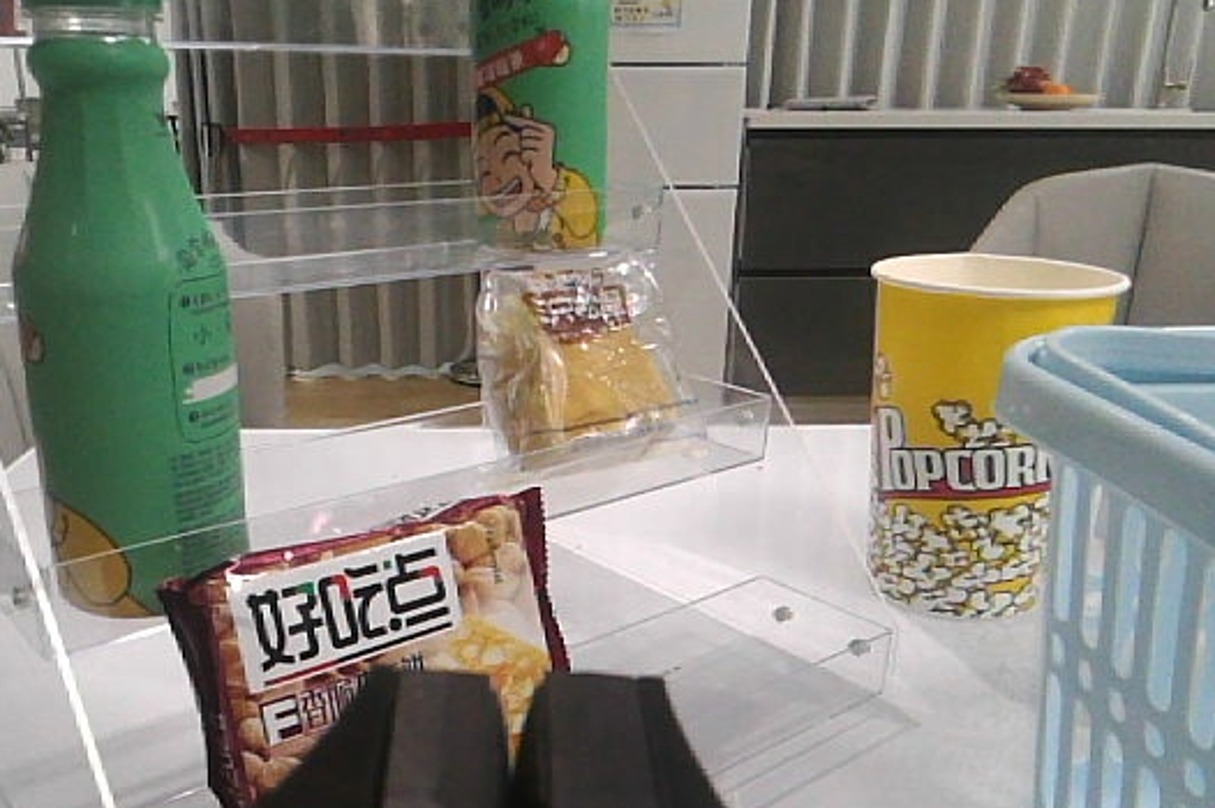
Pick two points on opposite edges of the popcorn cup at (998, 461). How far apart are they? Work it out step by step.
True size ~ 19.1 cm
Edges: (996, 615), (1002, 258)
Size in the image = sqrt((1002 - 996)**2 + (615 - 258)**2) = 357 px
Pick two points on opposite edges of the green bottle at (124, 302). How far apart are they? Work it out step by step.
True size ~ 6.5 cm
Edges: (14, 311), (230, 294)
Size in the image = sqrt((230 - 14)**2 + (311 - 294)**2) = 217 px
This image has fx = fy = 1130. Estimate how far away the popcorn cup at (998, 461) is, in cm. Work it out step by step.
Distance from the camera = focal length * true size / size in the image = 1130 * 19.1 / 357 = 60.5 cm
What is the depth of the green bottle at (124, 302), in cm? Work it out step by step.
Distance from the camera = focal length * true size / size in the image = 1130 * 6.5 / 217 = 33.8 cm
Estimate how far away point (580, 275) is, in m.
0.52
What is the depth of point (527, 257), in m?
0.53
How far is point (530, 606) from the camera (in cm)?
41.1
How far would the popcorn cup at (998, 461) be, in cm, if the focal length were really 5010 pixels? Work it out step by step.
Distance from the camera = focal length * true size / size in the image = 5010 * 19.1 / 357 = 268.0 cm
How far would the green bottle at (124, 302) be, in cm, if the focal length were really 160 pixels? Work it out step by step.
Distance from the camera = focal length * true size / size in the image = 160 * 6.5 / 217 = 4.8 cm
